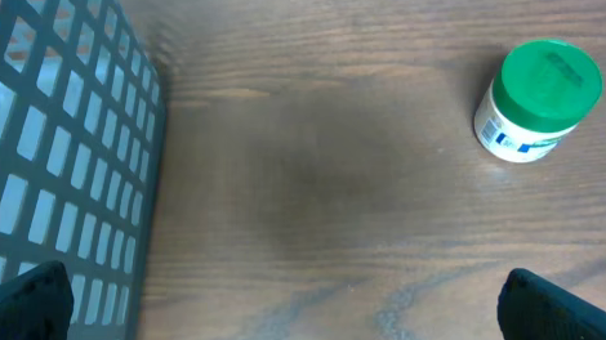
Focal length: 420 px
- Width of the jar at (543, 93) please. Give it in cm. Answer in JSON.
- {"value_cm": 6.2}
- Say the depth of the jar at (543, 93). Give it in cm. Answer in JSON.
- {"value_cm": 28.7}
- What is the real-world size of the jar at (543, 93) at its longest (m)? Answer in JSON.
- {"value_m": 0.100}
